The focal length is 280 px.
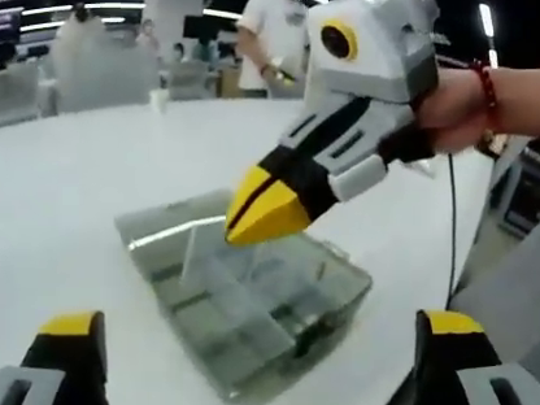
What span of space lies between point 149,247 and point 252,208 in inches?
6.18

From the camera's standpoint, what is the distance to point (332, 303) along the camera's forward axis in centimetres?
20.5

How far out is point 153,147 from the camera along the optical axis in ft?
1.896

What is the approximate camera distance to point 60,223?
0.973 feet

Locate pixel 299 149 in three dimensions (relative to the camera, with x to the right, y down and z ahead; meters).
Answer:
(0.019, -0.033, 0.172)

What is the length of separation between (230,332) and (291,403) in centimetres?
7.7

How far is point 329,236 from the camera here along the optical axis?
1.210ft

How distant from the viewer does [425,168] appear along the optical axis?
0.689m

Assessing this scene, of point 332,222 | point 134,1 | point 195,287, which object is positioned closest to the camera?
point 195,287

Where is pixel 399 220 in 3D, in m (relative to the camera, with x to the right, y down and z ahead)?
(0.223, 0.031, 0.439)

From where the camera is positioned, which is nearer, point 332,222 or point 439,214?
point 332,222

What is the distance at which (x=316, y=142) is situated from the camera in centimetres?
17.7

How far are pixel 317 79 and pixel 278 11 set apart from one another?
2.232 feet

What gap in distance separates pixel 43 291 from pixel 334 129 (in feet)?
1.019

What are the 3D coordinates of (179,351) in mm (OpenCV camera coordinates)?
(-72, 123, 194)

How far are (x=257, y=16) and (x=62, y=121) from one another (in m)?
1.243

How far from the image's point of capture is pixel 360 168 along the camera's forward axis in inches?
5.54

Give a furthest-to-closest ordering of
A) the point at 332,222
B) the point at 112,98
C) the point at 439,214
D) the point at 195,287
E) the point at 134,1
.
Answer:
the point at 134,1 → the point at 112,98 → the point at 439,214 → the point at 332,222 → the point at 195,287

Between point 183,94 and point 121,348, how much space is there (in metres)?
3.035

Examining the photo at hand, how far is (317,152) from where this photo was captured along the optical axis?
175 millimetres

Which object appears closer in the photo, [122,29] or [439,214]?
[439,214]

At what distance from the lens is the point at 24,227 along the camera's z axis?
26.8cm

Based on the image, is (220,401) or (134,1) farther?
(134,1)
